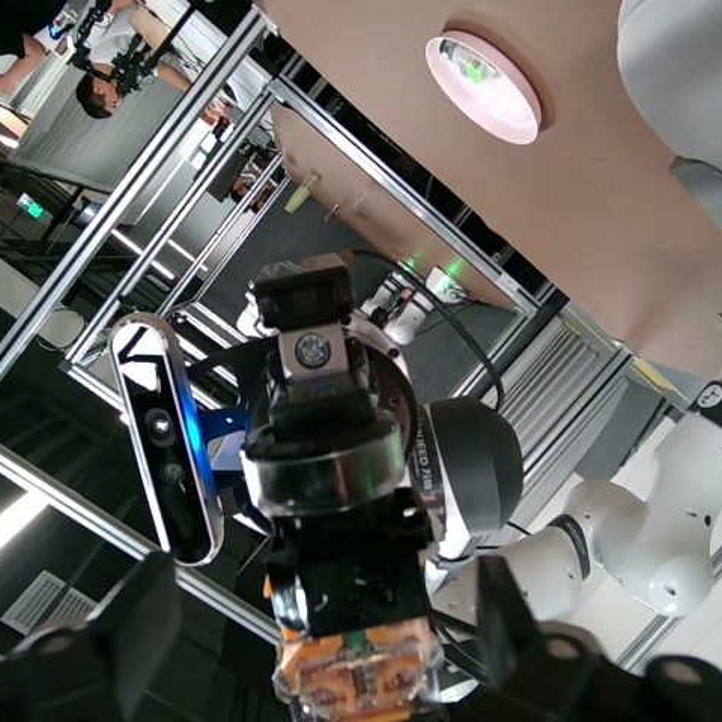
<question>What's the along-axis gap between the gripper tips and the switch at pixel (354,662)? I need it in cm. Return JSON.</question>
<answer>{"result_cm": 6.6}</answer>
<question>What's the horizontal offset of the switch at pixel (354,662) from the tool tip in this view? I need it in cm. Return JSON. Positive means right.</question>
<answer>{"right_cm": 0.5}</answer>
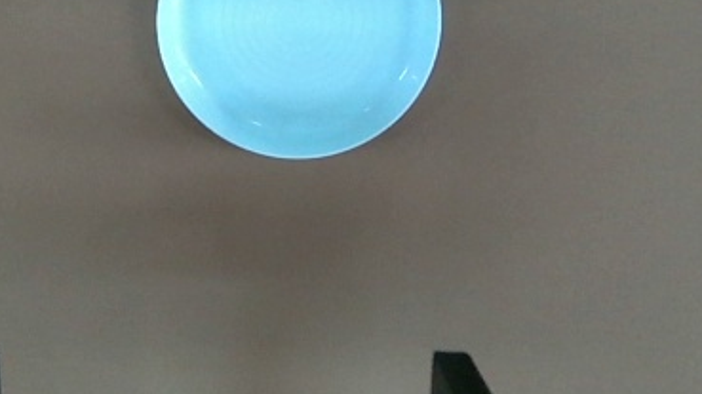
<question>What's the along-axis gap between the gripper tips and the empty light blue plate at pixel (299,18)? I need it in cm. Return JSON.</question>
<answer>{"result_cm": 33.8}</answer>
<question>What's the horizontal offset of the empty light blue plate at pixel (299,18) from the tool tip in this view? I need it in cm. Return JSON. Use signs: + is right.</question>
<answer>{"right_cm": 3.3}</answer>
